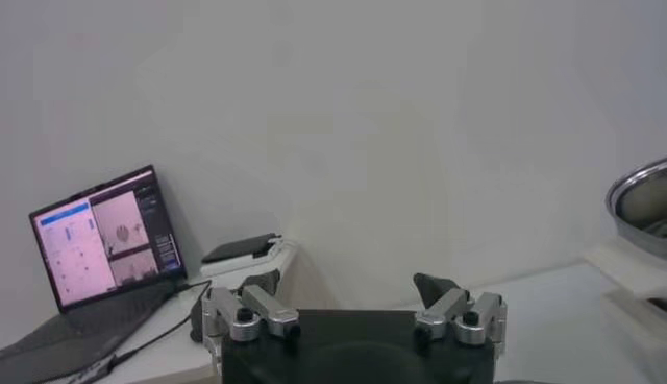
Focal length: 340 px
Question: What depth does the camera see the laptop at pixel (100,247) at? No need to be exact. Say it as you would aloud.
Answer: seventy-six centimetres

Question: What depth does the camera see the point at (120,127) at? No need to be exact. Say it as you would aloud.
Answer: seventy-two centimetres

Question: What depth does the camera see the point at (214,99) at? No need to be exact. Say it as you would aloud.
Answer: sixty-seven centimetres

Question: What depth does the camera see the point at (532,311) at? No need to be exact. Say it as you would aloud.
Answer: fifty-six centimetres

